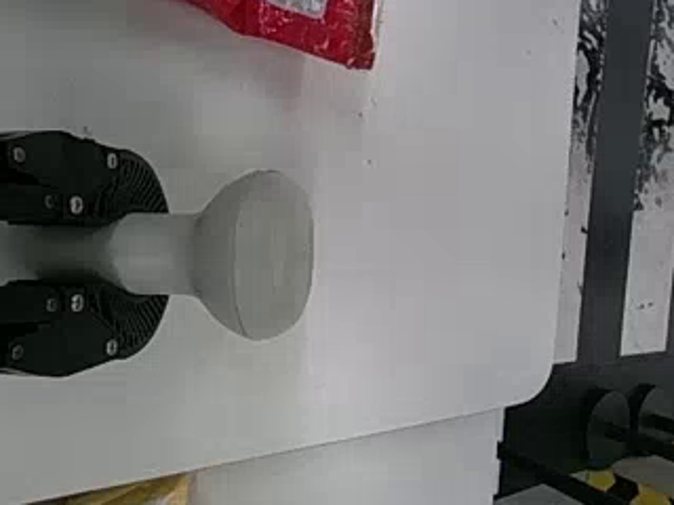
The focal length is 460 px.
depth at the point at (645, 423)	82.0 inches
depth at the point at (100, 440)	8.5 inches
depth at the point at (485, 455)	16.5 inches
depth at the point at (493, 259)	14.2 inches
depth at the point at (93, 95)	8.0 inches
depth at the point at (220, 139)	9.4 inches
